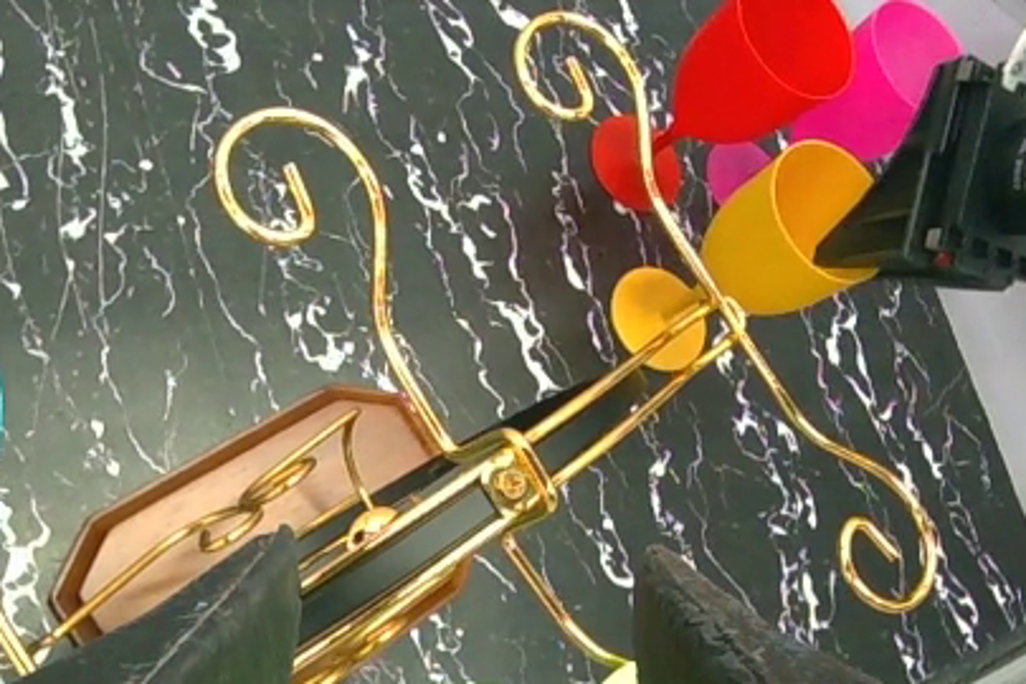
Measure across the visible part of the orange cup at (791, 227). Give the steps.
Actual span ≈ 7.6 cm
Endpoints: (765, 171), (824, 298)
Span in the image = √((824 − 765)² + (298 − 171)²) = 140 px
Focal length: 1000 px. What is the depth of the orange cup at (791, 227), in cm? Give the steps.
Distance = focal length × actual span / span in the image = 1000 × 7.6 / 140 = 54.3 cm
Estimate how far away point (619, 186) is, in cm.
68.6
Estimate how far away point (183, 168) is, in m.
0.557
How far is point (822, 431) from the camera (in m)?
0.715
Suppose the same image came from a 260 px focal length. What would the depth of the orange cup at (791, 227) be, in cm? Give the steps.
Distance = focal length × actual span / span in the image = 260 × 7.6 / 140 = 14.1 cm
